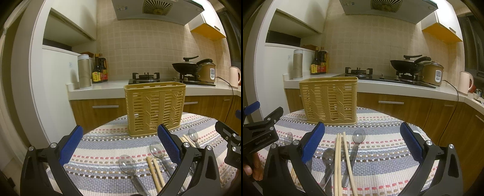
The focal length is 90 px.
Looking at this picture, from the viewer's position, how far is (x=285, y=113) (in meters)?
0.47

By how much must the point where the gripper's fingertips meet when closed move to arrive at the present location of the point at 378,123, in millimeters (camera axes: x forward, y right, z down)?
(175, 52, 48)

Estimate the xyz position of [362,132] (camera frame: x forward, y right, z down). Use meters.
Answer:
(0.259, -0.003, 0.100)

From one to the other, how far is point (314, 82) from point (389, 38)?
978 millimetres

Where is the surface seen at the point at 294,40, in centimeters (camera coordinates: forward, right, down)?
(72.5, -82.9, -70.0)

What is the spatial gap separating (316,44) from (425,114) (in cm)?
126.9

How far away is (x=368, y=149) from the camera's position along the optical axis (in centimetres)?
19.9

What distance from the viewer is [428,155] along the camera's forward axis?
4.7 cm

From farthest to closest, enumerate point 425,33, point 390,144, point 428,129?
point 425,33
point 428,129
point 390,144

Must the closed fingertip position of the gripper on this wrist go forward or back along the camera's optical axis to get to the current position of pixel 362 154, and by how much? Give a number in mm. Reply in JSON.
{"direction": "forward", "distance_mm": 53}

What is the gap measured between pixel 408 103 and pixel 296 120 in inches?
21.48

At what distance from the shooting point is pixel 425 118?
1.689ft

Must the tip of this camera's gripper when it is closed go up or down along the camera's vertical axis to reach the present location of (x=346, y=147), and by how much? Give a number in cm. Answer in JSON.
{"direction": "down", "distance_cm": 7.5}

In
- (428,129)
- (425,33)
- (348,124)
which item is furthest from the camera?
(425,33)

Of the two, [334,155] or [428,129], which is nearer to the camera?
[334,155]

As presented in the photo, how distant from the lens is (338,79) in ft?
0.99

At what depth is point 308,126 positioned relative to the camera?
0.847 feet

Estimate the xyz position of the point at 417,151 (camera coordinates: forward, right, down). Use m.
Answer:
(0.061, 0.047, 0.047)

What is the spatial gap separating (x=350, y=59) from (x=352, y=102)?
2.666ft

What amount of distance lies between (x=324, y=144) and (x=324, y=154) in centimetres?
3.2

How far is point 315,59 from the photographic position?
0.73 meters

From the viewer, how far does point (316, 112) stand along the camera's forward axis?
0.867ft

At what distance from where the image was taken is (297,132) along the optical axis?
219 mm

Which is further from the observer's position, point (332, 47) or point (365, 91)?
point (332, 47)

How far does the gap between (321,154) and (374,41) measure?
3.439ft

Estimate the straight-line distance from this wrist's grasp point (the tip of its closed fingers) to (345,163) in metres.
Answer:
0.11
